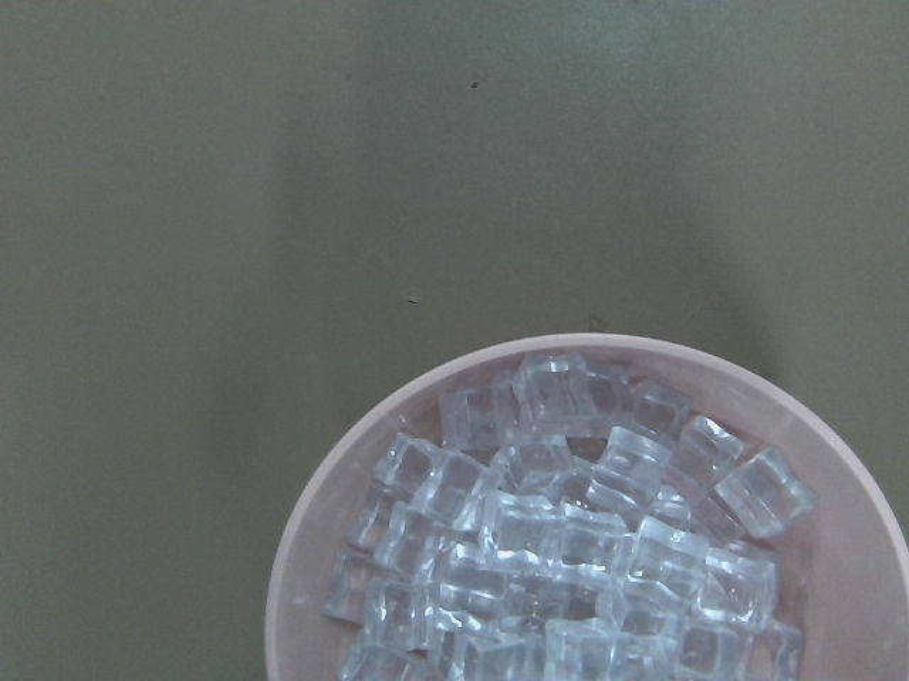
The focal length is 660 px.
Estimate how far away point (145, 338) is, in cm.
30.3
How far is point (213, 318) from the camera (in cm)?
30.0
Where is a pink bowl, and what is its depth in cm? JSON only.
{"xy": [844, 554], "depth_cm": 21.6}
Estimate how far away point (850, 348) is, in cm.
28.2
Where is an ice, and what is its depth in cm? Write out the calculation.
Location: (740, 592)
Edges: (705, 582), (777, 599)
Size in the image = √((777 - 705)² + (599 - 582)²) = 74 px
Real size ≈ 2.7 cm
Depth = focal length · real size / size in the image = 660 · 2.7 / 74 = 24.1 cm
